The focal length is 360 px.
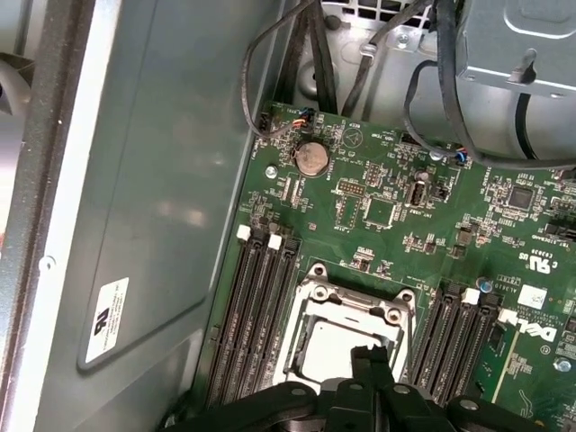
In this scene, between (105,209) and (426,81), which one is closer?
(105,209)

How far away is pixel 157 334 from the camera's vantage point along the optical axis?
0.576 feet

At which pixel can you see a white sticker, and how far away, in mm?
(106, 316), 131 mm

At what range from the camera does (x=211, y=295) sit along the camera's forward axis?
23.4cm

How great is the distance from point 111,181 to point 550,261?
8.83 inches

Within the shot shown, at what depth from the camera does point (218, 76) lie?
0.164m

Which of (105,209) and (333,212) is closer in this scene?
(105,209)

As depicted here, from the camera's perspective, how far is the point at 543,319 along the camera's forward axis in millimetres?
201

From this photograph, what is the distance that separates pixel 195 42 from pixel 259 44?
0.067 metres

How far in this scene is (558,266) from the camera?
0.198 meters

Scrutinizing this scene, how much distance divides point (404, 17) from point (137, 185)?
168mm

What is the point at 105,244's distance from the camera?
0.389ft

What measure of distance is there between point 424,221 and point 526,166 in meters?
0.060

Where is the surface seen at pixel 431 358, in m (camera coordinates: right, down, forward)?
(0.087, 0.082, 0.213)

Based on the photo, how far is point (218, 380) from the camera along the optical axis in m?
0.241

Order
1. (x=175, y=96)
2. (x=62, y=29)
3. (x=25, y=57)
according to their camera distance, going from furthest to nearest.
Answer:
(x=25, y=57) → (x=175, y=96) → (x=62, y=29)

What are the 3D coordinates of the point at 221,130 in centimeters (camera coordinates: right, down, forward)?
(-3.3, -4.7, 18.4)

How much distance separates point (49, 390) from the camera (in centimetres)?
11.1
